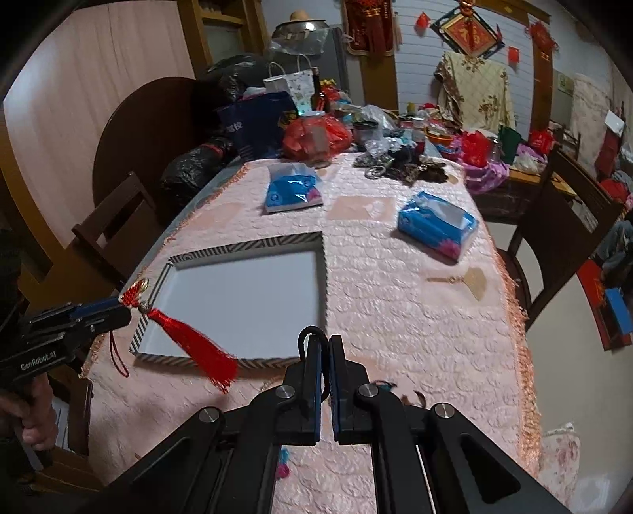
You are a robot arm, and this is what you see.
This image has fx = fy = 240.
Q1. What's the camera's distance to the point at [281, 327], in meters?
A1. ~0.342 metres

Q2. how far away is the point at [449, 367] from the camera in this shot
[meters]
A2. ~0.262 metres

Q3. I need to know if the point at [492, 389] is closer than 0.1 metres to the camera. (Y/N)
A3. N

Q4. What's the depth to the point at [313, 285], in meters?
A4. ~0.382 metres

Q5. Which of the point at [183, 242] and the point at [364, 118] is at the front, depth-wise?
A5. The point at [183, 242]

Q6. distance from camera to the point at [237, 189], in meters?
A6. ~0.680 metres

